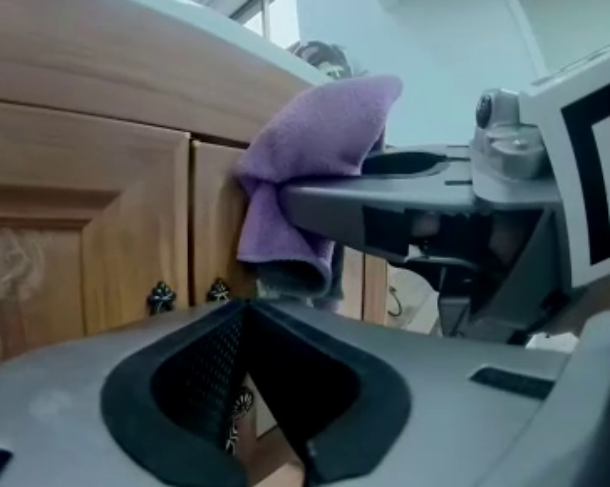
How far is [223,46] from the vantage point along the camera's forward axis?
4.86 inches

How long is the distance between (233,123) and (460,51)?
2577 millimetres

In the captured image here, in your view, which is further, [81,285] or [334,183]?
[334,183]

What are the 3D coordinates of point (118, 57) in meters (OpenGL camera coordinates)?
(-0.086, 0.085, -0.076)

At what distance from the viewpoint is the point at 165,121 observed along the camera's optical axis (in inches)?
4.04

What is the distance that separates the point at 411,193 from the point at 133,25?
15.9cm

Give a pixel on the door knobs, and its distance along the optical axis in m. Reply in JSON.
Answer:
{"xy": [156, 295], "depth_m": 0.110}

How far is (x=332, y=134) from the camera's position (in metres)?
0.123

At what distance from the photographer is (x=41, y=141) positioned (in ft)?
0.197

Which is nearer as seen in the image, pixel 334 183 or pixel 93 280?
pixel 93 280

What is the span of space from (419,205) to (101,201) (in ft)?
0.442

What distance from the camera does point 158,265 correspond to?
11.0cm

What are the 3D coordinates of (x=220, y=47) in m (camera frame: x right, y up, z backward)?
(-0.049, 0.122, -0.121)

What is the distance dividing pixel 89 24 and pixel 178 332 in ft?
0.470

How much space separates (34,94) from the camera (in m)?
0.052

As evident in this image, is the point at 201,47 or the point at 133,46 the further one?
the point at 201,47

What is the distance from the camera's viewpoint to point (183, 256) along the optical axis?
0.395 feet

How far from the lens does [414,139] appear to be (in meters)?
2.077
